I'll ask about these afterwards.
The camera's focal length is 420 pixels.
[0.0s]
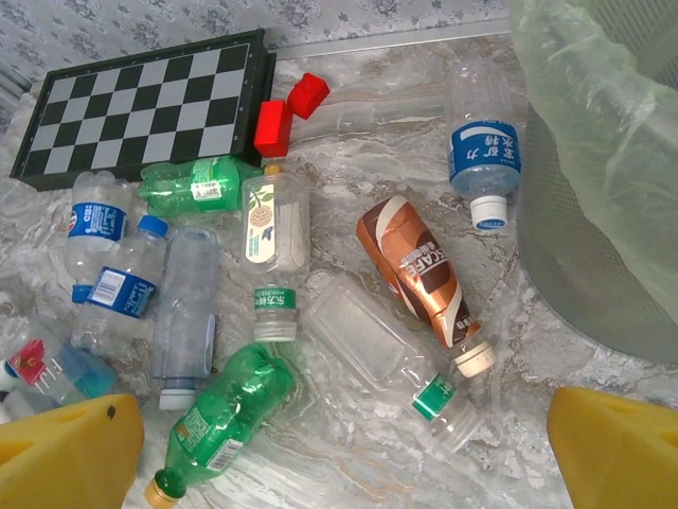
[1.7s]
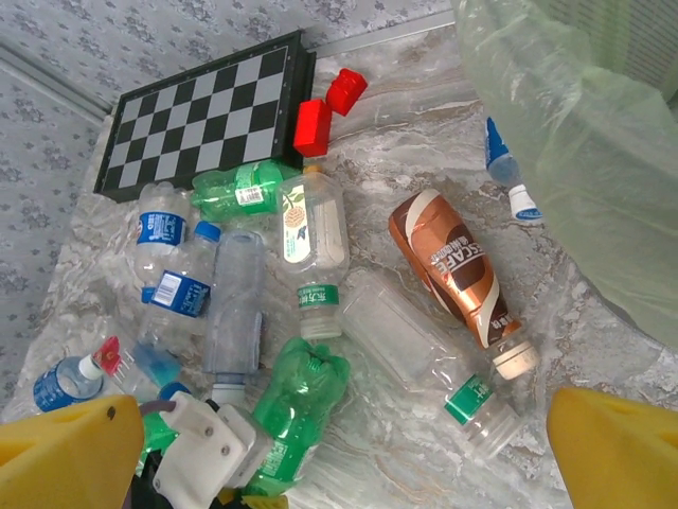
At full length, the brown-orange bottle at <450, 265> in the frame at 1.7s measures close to 16.3 cm.
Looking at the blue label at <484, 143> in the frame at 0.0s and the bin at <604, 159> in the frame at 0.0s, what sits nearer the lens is the bin.
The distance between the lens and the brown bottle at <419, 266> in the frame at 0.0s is 34.3 cm.
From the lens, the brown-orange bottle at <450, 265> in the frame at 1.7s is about 32.6 cm away.
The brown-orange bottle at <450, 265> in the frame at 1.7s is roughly 5.0 cm across.
